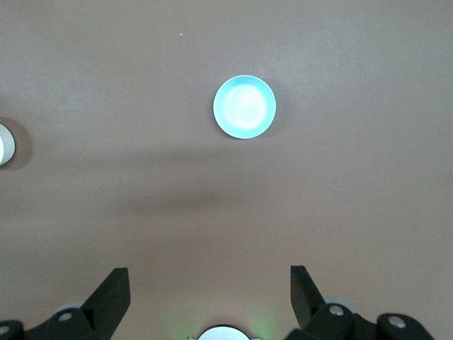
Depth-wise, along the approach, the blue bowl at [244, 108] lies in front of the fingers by 41.6 cm.
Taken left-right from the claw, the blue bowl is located 4.8 cm right.
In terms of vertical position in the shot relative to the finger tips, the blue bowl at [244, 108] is further up.
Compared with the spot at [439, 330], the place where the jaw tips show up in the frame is higher.
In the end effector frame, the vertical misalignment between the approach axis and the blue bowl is 14.2 cm up.
